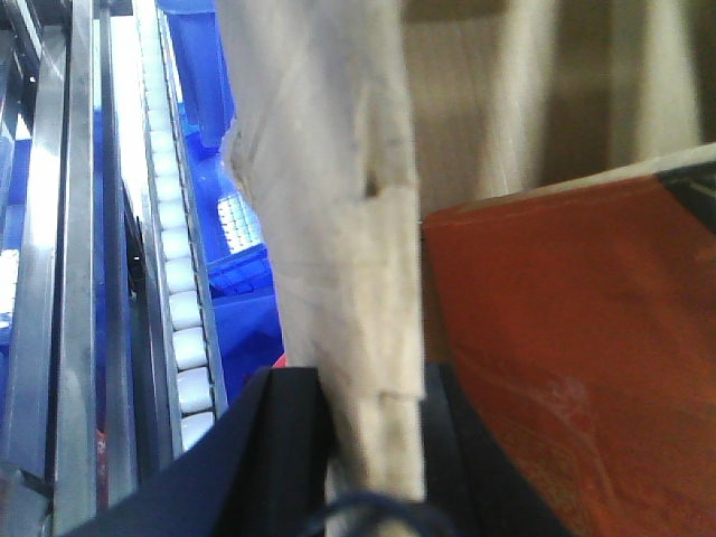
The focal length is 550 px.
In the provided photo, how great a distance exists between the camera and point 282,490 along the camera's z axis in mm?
77

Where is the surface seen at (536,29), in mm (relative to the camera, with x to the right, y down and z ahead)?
(103, -115, 300)

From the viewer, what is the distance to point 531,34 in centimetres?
30.0

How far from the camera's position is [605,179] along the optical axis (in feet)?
0.45

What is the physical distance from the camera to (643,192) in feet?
0.41

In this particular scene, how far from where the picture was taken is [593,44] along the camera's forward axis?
0.30 metres

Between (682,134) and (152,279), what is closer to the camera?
(682,134)

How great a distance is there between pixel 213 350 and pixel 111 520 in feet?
1.28

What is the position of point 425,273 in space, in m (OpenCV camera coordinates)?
(0.038, 0.014, 0.260)

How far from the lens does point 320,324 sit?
0.11 m

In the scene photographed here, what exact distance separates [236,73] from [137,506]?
128 mm

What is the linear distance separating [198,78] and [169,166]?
0.15 m

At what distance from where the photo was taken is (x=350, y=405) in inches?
3.44

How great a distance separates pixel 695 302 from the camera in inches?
4.82

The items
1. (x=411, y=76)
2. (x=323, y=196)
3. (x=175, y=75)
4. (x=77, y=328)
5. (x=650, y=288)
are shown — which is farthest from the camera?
(x=175, y=75)

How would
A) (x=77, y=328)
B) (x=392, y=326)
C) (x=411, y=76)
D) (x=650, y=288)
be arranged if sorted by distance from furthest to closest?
(x=77, y=328) → (x=411, y=76) → (x=650, y=288) → (x=392, y=326)

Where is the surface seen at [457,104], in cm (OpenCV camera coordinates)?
(5.8, -7.3, 29.0)

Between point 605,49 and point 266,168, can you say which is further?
point 605,49

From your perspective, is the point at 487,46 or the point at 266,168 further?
the point at 487,46

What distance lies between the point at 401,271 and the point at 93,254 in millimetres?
393

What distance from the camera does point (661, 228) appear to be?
0.410ft

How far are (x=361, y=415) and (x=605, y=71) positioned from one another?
0.949 ft

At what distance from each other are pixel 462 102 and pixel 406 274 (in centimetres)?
23.1
